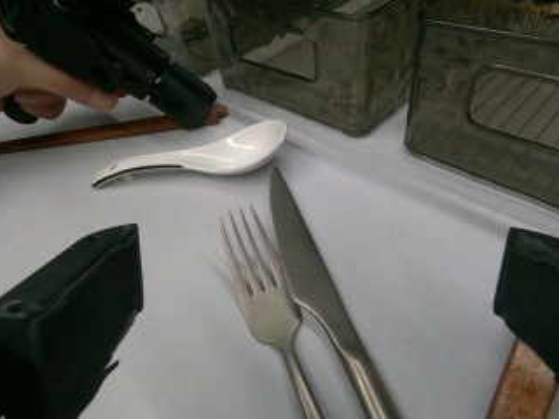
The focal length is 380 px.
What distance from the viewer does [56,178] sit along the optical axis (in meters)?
0.266

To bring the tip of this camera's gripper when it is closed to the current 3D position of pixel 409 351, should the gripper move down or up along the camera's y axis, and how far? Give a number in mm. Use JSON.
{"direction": "down", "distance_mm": 48}

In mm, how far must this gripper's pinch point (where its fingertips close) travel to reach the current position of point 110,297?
57

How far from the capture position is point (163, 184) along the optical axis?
243mm

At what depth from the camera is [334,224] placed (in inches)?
7.77

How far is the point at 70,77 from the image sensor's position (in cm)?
23.5

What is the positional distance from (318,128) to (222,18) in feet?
0.352

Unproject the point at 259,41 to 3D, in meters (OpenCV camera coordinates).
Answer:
(-0.014, -0.116, 0.260)

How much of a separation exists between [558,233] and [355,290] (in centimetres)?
9.8

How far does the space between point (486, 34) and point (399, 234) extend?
0.314 feet

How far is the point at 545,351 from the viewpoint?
0.074 meters

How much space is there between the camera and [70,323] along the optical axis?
6.4 centimetres

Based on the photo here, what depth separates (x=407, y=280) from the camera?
0.168 m

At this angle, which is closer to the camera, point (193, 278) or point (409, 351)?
point (409, 351)

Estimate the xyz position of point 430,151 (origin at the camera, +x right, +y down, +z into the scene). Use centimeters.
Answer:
(8.6, -3.3, 21.6)

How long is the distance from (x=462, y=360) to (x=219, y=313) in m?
0.100

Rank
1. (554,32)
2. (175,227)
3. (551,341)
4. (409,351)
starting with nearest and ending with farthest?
(551,341) → (409,351) → (175,227) → (554,32)

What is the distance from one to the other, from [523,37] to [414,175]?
0.272ft

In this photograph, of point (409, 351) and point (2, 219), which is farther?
point (2, 219)

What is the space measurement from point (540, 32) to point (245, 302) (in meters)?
0.349

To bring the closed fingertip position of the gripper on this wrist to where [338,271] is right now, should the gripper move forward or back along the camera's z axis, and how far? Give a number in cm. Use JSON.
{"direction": "forward", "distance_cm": 6.4}

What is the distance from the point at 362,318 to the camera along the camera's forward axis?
0.519 feet

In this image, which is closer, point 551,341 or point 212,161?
point 551,341

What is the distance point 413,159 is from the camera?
22.4 cm

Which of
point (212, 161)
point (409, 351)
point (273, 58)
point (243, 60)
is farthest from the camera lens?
point (243, 60)

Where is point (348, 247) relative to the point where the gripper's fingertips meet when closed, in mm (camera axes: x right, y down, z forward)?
(25, 12, 73)

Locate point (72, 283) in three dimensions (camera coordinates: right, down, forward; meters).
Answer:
(-0.035, 0.013, 0.065)
